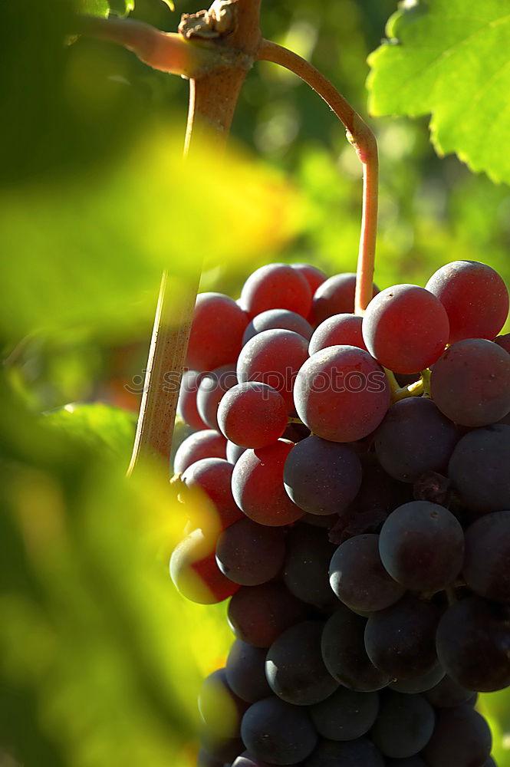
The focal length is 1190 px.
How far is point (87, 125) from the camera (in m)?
0.120
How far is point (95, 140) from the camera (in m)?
0.120
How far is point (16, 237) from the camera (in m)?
0.124
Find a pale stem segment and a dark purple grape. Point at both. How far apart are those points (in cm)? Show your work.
Pale stem segment: pixel (362, 150), depth ~ 24.4 cm
Dark purple grape: pixel (422, 546), depth ~ 19.5 cm
Gap across the image ~ 7.4 cm
Depth gap = 24.4 - 19.5 = 4.9 cm
Total distance = sqrt(gap across the image**2 + depth gap**2) = sqrt(7.4**2 + 4.9**2) = 8.9 cm
